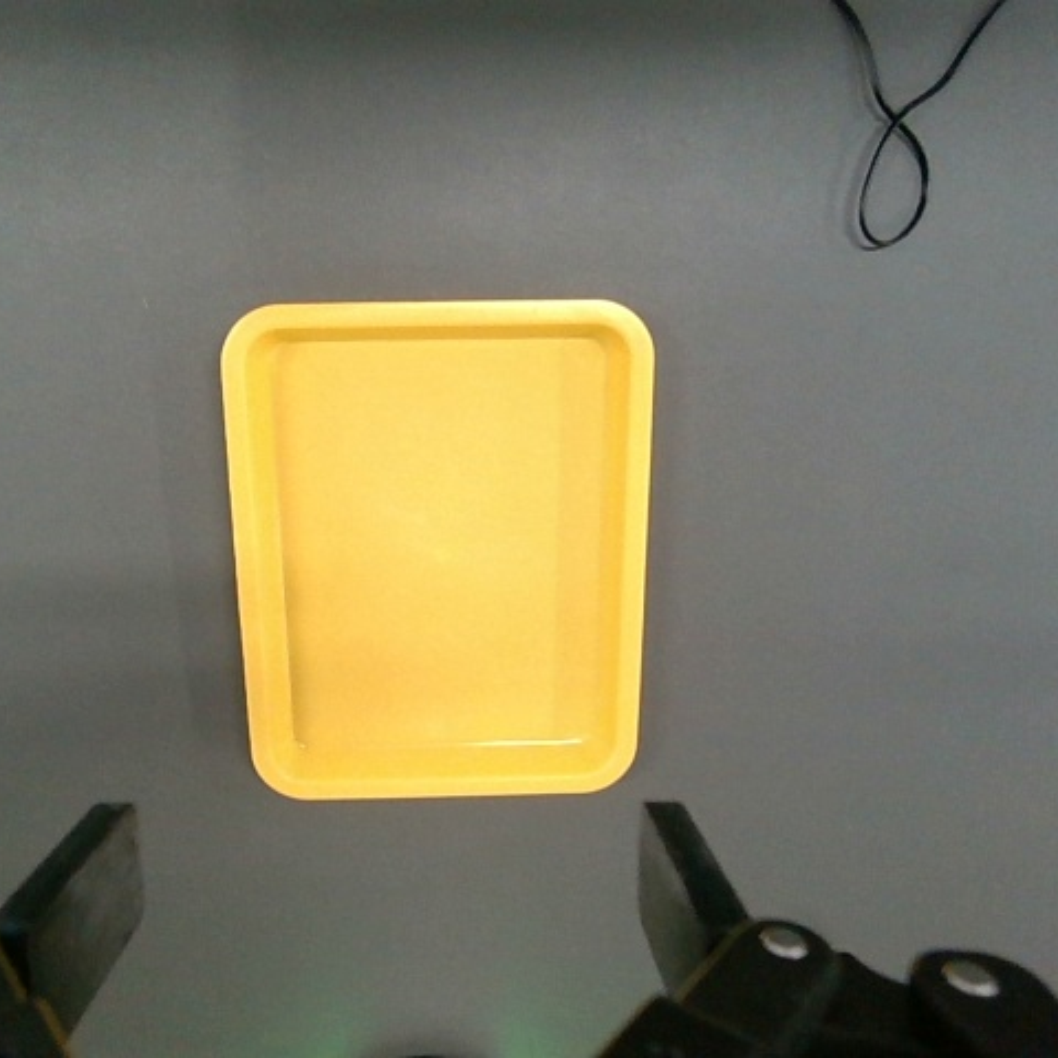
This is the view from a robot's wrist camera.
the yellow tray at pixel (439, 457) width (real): 262 millimeters
